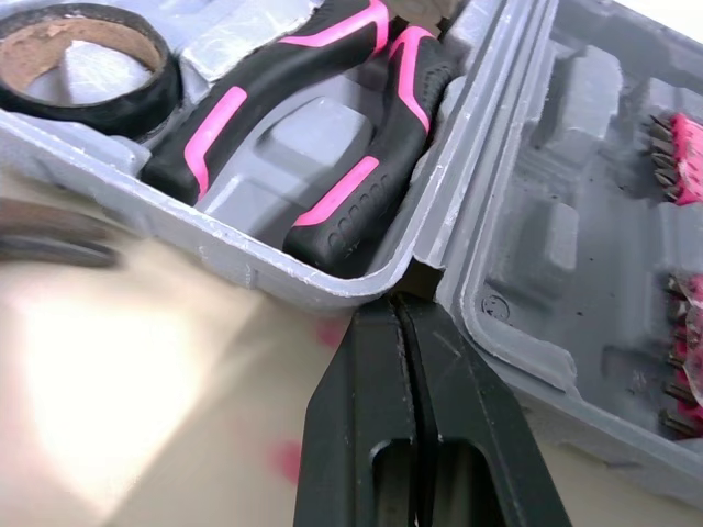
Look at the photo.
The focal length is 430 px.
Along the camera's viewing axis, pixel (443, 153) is 110 mm out.
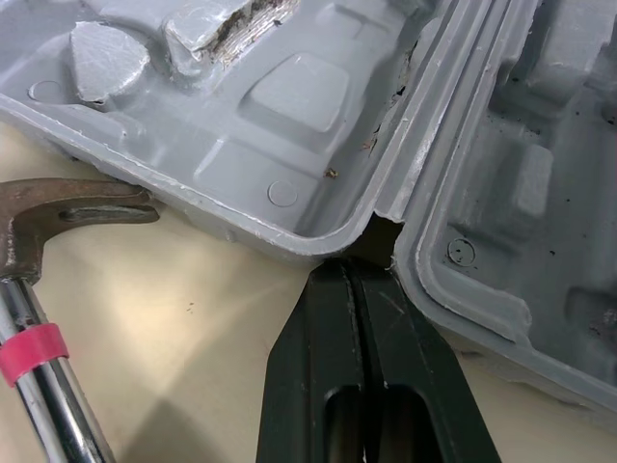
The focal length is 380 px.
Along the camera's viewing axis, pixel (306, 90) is 112 mm out.
